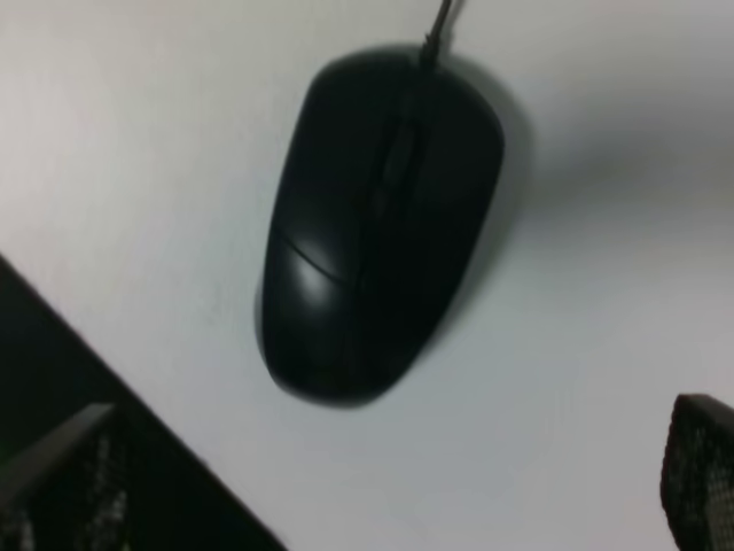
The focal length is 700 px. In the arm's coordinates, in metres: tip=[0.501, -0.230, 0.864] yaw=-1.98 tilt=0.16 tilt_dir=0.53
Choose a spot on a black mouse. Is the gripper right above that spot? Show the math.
Black mouse: at (393, 163)
Spot straight below the gripper: (404, 307)
Error right in the image ≈ -0.004 m
Error up in the image ≈ 0.039 m
Image right, in the arm's axes = (cos(yaw), sin(yaw)) = (cos(-1.98), sin(-1.98)) = (-0.398, -0.917)
Image up, in the arm's axes = (-sin(yaw), cos(yaw)) = (0.917, -0.398)
Move = error right × image right + error up × image up = -0.004 × (-0.398, -0.917) + 0.039 × (0.917, -0.398) = (0.037, -0.012) m
Goal = tip + move = (0.501, -0.230) + (0.037, -0.012) = (0.538, -0.242) m
Distance to move = √(0.037² + (-0.012)²) = 0.039 m
Lined up (within 0.02 m)? 0.039 ≥ 0.02, so no
